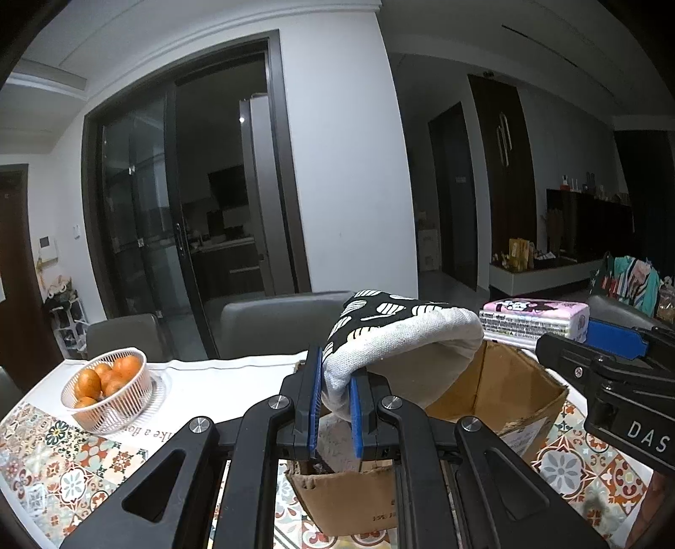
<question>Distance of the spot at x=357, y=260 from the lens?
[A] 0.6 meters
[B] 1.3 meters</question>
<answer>B</answer>
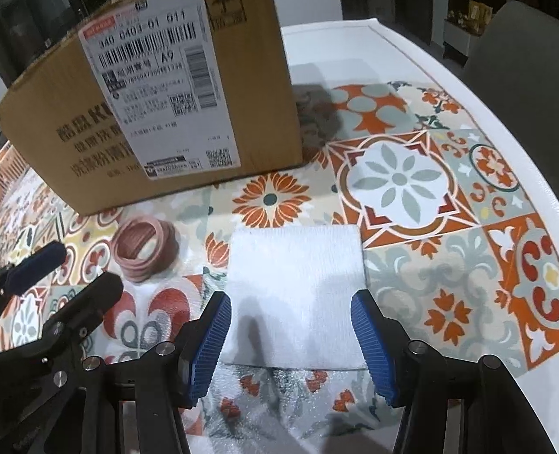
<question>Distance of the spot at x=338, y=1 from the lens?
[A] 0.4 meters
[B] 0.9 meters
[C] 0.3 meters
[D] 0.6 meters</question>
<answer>B</answer>
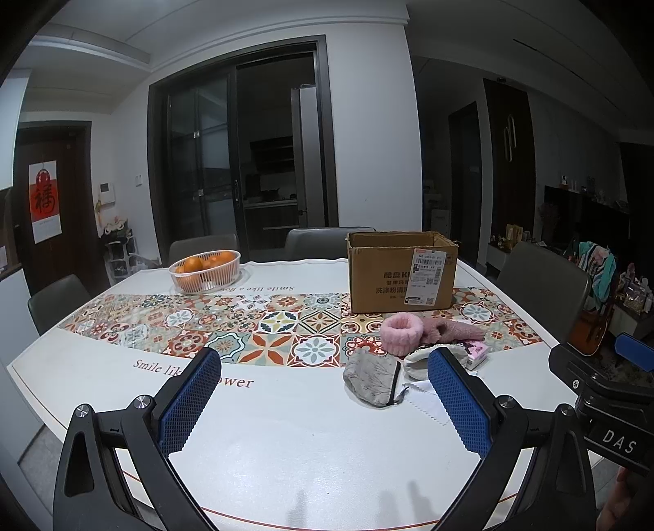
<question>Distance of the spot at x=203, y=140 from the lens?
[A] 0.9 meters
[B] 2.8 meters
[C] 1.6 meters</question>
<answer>C</answer>
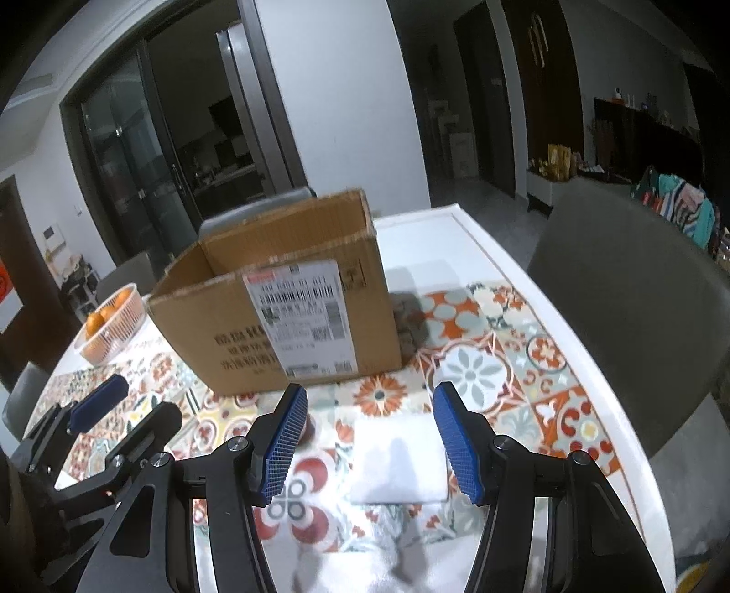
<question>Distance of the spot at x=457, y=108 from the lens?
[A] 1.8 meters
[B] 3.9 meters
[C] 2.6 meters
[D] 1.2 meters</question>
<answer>C</answer>
